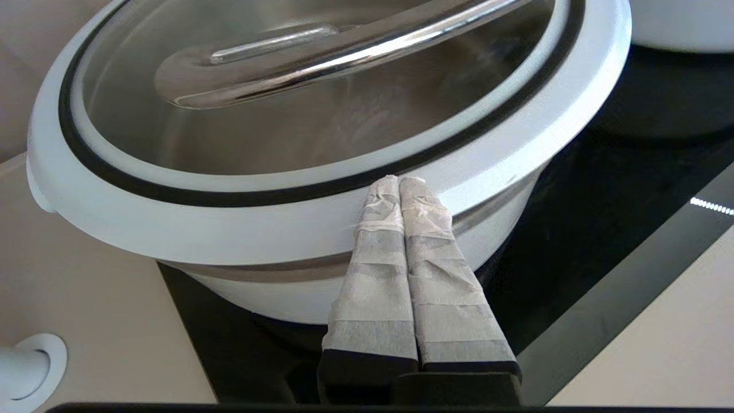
Which sits in front relative to the camera, the point at column 144, row 371 or the point at column 652, row 119?
The point at column 144, row 371 is nearer.
Which sits in front relative to the camera, the point at column 45, row 234 or the point at column 616, row 291?
The point at column 616, row 291 is nearer.
Which sits in front relative to the camera, the point at column 139, row 381 or the point at column 40, row 45?
The point at column 139, row 381 is nearer.
Could you estimate how far the point at column 644, row 119 is from the camera?
Somewhere near 31.7 cm.
Straight-line distance, the point at column 652, row 119 to the point at column 644, row 119?
About 0.7 cm.
